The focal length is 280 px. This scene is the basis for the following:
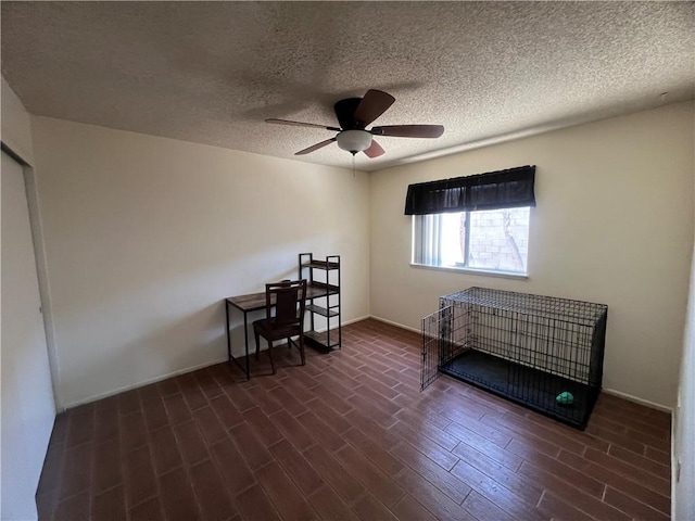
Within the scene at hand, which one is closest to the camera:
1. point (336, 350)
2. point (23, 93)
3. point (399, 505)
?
point (399, 505)

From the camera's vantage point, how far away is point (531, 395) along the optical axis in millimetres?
2582

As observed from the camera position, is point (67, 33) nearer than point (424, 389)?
Yes

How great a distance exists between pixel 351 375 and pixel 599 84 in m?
3.12

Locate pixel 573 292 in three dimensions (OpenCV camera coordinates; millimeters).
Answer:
(2214, 313, 2775)

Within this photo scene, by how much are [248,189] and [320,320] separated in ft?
6.93

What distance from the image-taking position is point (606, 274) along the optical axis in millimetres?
2568

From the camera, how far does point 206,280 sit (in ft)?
10.5

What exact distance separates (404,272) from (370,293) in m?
0.84

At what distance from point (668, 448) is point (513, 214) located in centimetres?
223

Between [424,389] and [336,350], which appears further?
[336,350]

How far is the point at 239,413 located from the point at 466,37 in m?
3.03

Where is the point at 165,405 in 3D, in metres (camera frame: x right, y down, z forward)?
(-1.63, 1.30, 2.54)

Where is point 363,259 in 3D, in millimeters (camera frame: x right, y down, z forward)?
(265, -9, 4785)

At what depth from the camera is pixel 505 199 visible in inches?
122

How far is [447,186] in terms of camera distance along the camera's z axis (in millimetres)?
3619

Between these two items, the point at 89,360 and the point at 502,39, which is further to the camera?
the point at 89,360

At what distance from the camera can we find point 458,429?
2.19 meters

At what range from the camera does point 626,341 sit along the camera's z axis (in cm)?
251

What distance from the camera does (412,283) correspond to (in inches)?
166

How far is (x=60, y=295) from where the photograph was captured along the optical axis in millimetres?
2430

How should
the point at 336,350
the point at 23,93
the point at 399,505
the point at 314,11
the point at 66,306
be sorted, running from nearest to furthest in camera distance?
1. the point at 314,11
2. the point at 399,505
3. the point at 23,93
4. the point at 66,306
5. the point at 336,350

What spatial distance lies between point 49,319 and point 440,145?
161 inches
